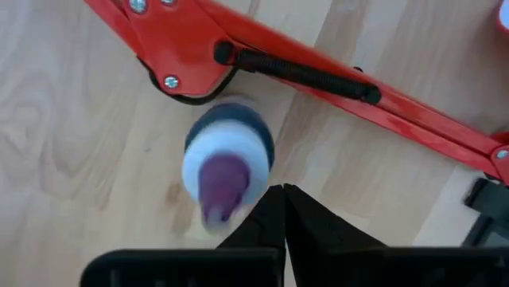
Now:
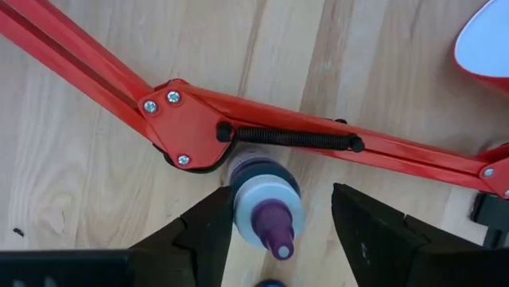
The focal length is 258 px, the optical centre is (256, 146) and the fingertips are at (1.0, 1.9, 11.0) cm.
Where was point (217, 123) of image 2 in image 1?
[217, 42]
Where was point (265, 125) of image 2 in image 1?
[273, 55]
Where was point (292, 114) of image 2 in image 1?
[306, 46]
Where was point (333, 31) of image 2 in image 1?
out of view
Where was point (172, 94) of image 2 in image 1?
out of view
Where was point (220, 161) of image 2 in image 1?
[214, 93]
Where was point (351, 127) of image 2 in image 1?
[368, 76]
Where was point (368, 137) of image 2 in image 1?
[385, 90]
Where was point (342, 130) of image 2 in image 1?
[357, 76]
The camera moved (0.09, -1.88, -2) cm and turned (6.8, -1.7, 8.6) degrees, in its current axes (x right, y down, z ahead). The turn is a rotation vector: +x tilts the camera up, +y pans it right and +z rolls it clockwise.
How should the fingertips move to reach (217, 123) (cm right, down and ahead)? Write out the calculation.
Match in image 1: (217, 42)
Lens distortion: small
Corrected for the turn = (217, 42) rotated by (-6.8, 1.7, -8.6) degrees = (214, 82)
Parallax in y = 82 - 123 = -41 px
Pixels from centre = 82 - 146 = -64 px
Depth = (focal length * move down - pixels from centre * move ahead) / parallax = (258 * (-1.88) - (-64) * (-2)) / (-41) = (-485.04 - 128) / (-41) = -613.04 / (-41) = 15.0 cm
Right of the camera = (x - centre x) * depth / focal length = (217 - 256) * 15.0 / 258 = -2.3 cm
Down from the camera = (y - centre y) * depth / focal length = (123 - 146) * 15.0 / 258 = -1.3 cm
From the fingertips = (right, down, depth) - fingertips = (-2.3, -1.3, 15.0) - (1.0, 1.9, 11.0) = (-3.3, -3.2, 4.0) cm
Would closing now pinch that exact spot? no
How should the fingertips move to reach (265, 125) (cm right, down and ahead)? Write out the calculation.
Match in image 1: (273, 55)
Lens distortion: small
Corrected for the turn = (273, 55) rotated by (-6.8, 1.7, -8.6) degrees = (269, 86)
Parallax in y = 86 - 125 = -39 px
Pixels from centre = 86 - 146 = -60 px
Depth = (focal length * move down - pixels from centre * move ahead) / parallax = (258 * (-1.88) - (-60) * (-2)) / (-39) = (-485.04 - 120) / (-39) = -605.04 / (-39) = 15.5 cm
Right of the camera = (x - centre x) * depth / focal length = (265 - 256) * 15.5 / 258 = 0.5 cm
Down from the camera = (y - centre y) * depth / focal length = (125 - 146) * 15.5 / 258 = -1.3 cm
From the fingertips = (right, down, depth) - fingertips = (0.5, -1.3, 15.5) - (1.0, 1.9, 11.0) = (-0.5, -3.2, 4.5) cm
Would closing now pinch that exact spot? no
